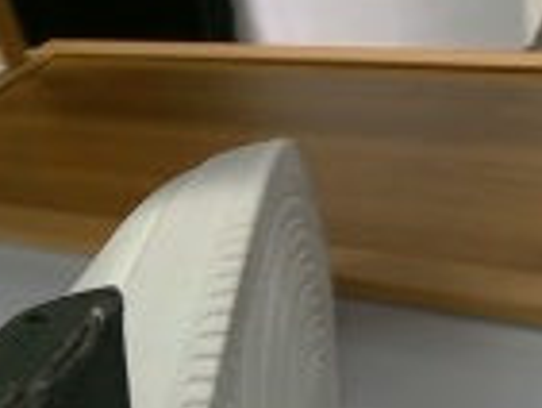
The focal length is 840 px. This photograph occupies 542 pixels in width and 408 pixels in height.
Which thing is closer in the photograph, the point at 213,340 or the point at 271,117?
the point at 213,340

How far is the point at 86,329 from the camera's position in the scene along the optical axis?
0.092 metres

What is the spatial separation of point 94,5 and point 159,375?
1.795 metres

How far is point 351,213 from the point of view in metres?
0.381

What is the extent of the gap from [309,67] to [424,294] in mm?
248

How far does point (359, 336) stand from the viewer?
0.314 m

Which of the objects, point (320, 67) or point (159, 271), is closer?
point (159, 271)

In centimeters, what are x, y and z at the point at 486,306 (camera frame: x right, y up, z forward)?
(8.1, -3.8, 30.5)

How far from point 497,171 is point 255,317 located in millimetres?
229

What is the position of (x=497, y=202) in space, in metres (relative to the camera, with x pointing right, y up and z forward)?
(0.101, 0.001, 0.364)

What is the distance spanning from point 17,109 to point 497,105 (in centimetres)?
30.7

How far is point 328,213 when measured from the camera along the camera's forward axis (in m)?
0.385

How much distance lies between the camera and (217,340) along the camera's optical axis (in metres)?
0.170

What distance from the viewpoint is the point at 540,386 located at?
0.272m

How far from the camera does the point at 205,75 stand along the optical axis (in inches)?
21.87

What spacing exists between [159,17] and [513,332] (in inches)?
66.50

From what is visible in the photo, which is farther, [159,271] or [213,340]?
[159,271]

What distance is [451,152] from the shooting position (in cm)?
40.8

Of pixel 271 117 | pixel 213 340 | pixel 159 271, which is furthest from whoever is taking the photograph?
pixel 271 117

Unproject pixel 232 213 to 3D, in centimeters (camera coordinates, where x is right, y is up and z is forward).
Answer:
(-0.8, -0.3, 20.1)

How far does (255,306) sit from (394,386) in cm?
11.5

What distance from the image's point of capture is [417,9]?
6.499 feet

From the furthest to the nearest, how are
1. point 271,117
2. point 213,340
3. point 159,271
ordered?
1. point 271,117
2. point 159,271
3. point 213,340
